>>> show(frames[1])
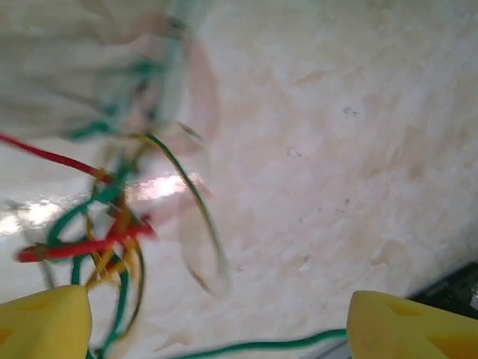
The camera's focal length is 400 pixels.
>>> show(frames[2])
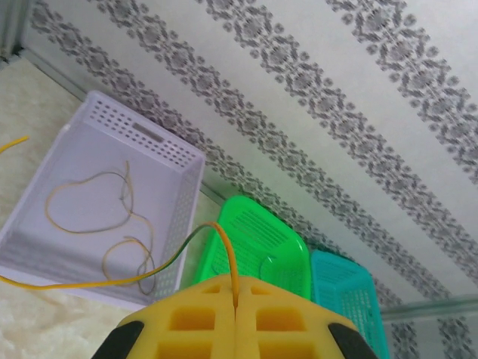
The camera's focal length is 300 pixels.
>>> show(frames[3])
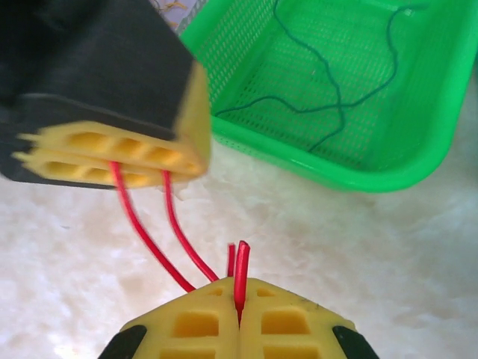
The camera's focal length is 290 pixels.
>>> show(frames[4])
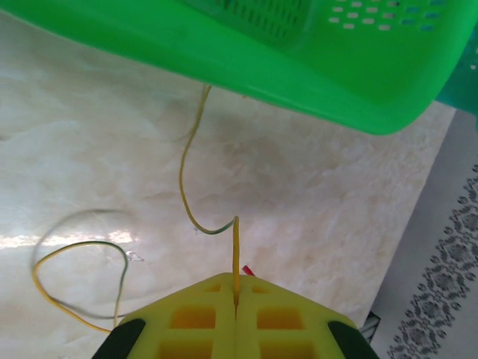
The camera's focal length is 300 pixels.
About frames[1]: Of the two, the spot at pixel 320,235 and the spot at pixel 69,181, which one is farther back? the spot at pixel 320,235
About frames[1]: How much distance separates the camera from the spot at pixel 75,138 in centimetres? around 16.5cm
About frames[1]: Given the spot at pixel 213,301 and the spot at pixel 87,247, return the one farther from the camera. the spot at pixel 213,301
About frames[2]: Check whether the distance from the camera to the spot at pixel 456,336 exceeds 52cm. yes
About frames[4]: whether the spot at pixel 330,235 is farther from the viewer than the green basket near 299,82 yes
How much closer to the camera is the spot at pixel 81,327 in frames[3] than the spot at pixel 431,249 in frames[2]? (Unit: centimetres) 43.0cm
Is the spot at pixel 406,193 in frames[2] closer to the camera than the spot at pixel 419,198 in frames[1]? no
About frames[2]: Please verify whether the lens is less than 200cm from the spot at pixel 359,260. yes
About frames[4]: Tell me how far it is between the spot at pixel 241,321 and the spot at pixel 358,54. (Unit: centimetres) around 19.1cm
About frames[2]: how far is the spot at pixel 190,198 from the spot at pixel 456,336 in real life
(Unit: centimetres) around 79.0cm
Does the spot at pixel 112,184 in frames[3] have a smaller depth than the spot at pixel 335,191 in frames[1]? yes
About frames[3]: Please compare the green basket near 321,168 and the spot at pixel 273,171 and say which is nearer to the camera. the green basket near 321,168
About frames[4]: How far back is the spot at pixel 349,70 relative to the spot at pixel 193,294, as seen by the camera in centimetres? around 11.0cm
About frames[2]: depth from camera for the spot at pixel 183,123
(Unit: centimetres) around 63.4cm
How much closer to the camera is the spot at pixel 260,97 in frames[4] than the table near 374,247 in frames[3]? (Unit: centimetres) 19.4cm
